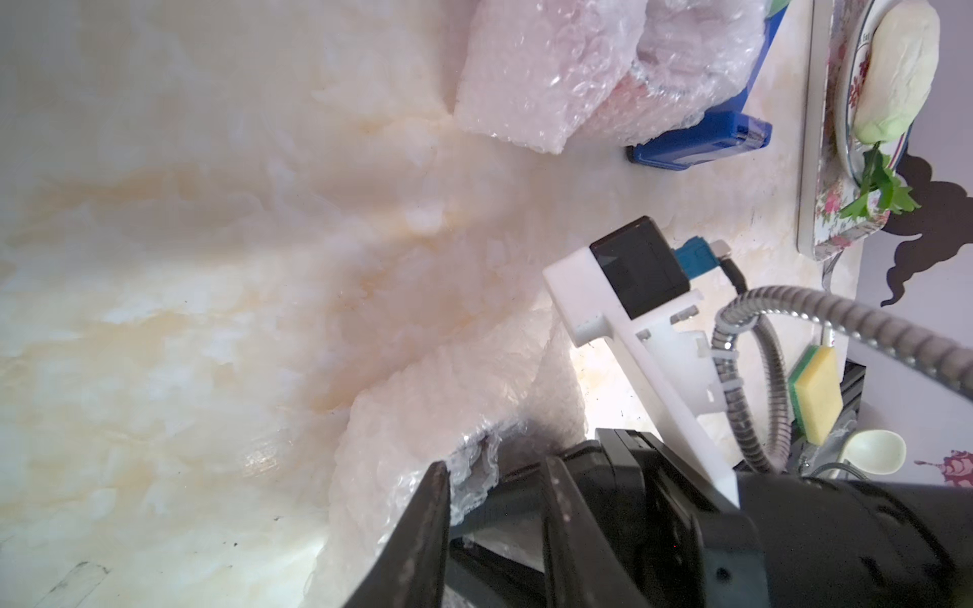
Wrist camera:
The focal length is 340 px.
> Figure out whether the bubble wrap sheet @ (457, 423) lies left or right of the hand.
left
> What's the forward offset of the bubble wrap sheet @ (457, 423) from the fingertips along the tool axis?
about 1.4 inches
